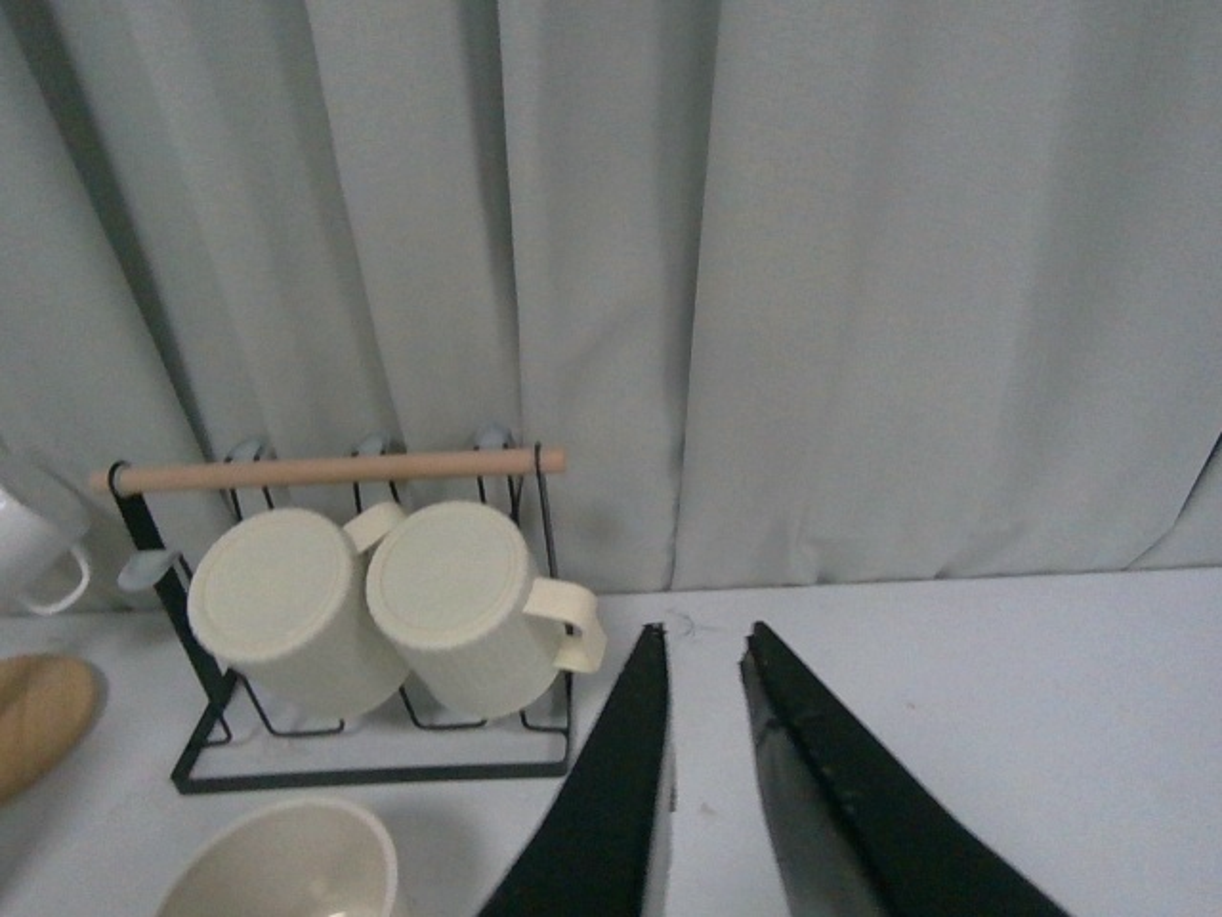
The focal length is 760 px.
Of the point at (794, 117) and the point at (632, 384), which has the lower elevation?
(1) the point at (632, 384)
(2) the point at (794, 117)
1
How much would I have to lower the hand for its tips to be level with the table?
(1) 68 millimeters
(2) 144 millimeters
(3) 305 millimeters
3
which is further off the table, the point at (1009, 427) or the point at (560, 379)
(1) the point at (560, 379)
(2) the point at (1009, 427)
1
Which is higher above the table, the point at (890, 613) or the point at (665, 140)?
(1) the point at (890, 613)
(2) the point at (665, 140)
2
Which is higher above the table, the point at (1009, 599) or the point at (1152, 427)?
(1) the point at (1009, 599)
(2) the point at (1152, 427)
2
